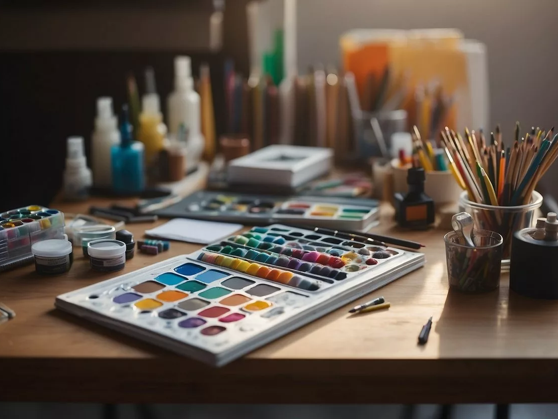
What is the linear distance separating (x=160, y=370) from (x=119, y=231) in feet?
1.19

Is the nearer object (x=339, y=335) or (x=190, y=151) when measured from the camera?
(x=339, y=335)

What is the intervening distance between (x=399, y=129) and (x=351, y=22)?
2.52 feet

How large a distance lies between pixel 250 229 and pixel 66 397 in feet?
1.56

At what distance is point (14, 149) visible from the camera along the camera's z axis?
167 centimetres

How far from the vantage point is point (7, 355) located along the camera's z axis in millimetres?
712

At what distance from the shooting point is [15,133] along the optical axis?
5.44 ft

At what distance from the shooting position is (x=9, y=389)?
0.72 metres

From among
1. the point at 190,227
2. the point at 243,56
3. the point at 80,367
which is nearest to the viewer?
the point at 80,367

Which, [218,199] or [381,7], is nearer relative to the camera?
[218,199]

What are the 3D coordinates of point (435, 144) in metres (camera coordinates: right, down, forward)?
(0.34, -0.14, 1.47)

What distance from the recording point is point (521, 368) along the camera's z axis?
70 centimetres

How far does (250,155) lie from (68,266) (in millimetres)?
615

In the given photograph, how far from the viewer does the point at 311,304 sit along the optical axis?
781 millimetres

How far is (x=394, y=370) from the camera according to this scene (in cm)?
70

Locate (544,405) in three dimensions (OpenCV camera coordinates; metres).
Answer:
(0.67, 0.49, 1.72)

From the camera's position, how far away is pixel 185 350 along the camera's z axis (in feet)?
2.28

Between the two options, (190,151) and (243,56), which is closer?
(190,151)

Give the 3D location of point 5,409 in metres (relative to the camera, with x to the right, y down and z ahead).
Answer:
(-0.70, 0.51, 1.76)

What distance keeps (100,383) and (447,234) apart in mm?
469

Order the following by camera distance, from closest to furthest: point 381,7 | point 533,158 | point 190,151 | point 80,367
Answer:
1. point 80,367
2. point 533,158
3. point 190,151
4. point 381,7

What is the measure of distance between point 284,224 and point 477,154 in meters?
0.34

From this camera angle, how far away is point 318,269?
2.89ft
